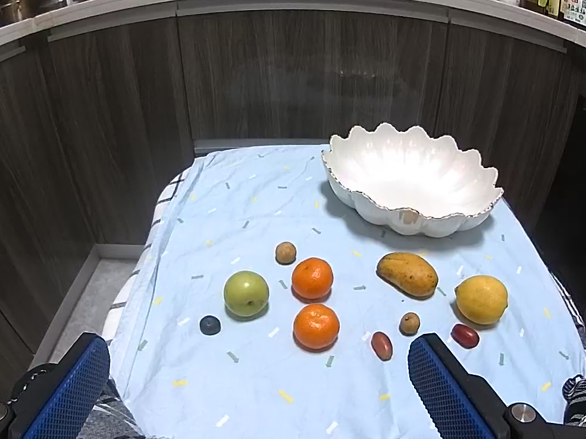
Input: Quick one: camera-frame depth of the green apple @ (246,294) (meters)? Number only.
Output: 0.367
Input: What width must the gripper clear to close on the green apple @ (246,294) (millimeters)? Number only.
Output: 47
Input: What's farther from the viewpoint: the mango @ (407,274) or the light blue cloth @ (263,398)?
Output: mango
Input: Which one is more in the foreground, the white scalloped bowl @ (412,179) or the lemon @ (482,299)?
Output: lemon
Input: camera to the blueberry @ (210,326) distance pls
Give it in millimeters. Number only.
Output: 368
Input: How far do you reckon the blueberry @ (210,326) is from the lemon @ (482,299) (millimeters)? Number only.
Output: 290
